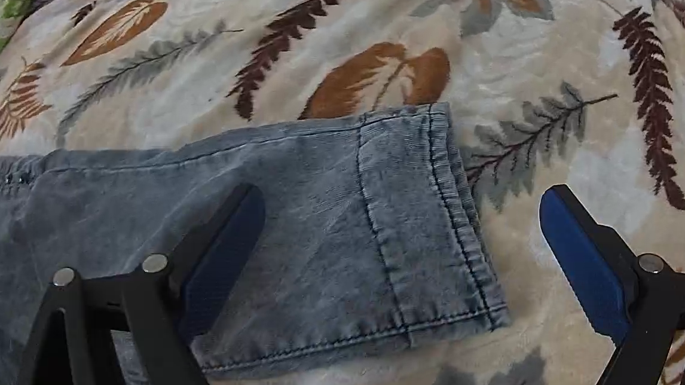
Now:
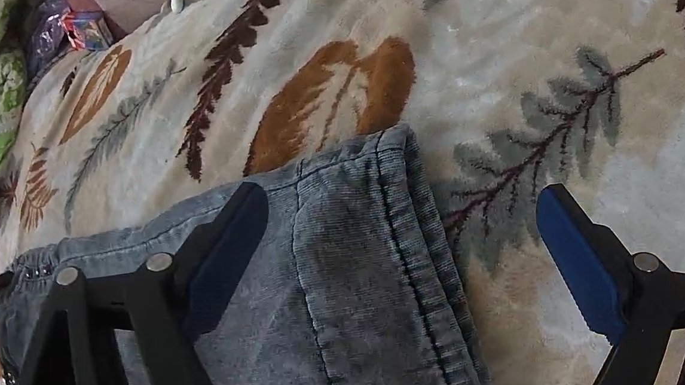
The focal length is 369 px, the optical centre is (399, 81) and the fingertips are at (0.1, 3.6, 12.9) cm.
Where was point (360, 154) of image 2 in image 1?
[417, 113]
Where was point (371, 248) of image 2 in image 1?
[417, 179]
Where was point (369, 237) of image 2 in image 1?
[416, 171]
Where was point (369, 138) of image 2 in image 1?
[420, 106]
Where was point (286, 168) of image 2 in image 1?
[347, 118]
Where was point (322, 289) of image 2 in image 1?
[383, 199]
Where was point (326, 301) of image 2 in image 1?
[386, 208]
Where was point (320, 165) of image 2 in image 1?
[383, 117]
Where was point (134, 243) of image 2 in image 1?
[161, 162]
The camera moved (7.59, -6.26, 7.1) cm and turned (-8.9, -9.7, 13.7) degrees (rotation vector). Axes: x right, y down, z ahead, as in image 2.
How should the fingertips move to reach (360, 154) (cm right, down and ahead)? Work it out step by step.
In image 1: (417, 113)
Lens distortion: small
Without the rotation = (417, 113) rotated by (8.9, 9.7, -13.7) degrees = (481, 43)
Parallax in x = 481 - 360 = 121 px
Pixels from centre = 481 - 399 = 82 px
Depth = (focal length · move right - pixels from centre · move ahead) / parallax = (369 · 7.59 - 82 · 7.1) / 121 = (2800.71 - 582.2) / 121 = 2218.51 / 121 = 18.3 cm
Right of the camera = (x - centre x) · depth / focal length = (360 - 399) · 18.3 / 369 = -1.9 cm
Down from the camera = (y - centre y) · depth / focal length = (154 - 81) · 18.3 / 369 = 3.6 cm
Offset = (right, down, depth) - fingertips = (-1.9, 3.6, 18.3) - (0.1, 3.6, 12.9) = (-2.0, 0.0, 5.4) cm
Between the fingers? no
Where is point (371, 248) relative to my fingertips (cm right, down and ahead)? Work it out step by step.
In image 1: (417, 179)
Lens distortion: too large to triangulate
Depth ≈ 16.2 cm
Right of the camera ≈ -1.3 cm
Down from the camera ≈ 8.0 cm
Offset = (right, down, depth) - fingertips = (-1.3, 8.0, 16.2) - (0.1, 3.6, 12.9) = (-1.4, 4.4, 3.3) cm
Between the fingers? no
